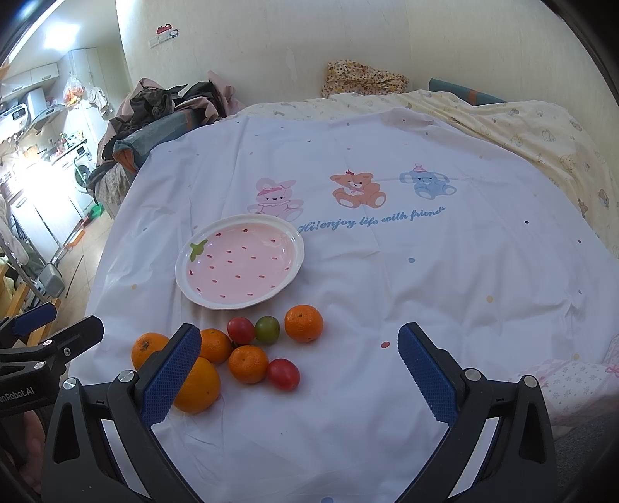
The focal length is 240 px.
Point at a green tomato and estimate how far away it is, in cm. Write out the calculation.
Pixel: (267, 327)
Edges: (267, 315), (267, 343)
Size in pixels = 343 - 315 = 28 px
Physical size ≈ 3.3 cm
Distance = focal length × physical size / size in pixels = 240 × 3.3 / 28 = 28.3 cm
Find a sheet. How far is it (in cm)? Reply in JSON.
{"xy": [456, 238], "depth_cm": 32.2}
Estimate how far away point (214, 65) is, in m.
1.135
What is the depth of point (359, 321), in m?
0.268
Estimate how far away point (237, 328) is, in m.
0.250
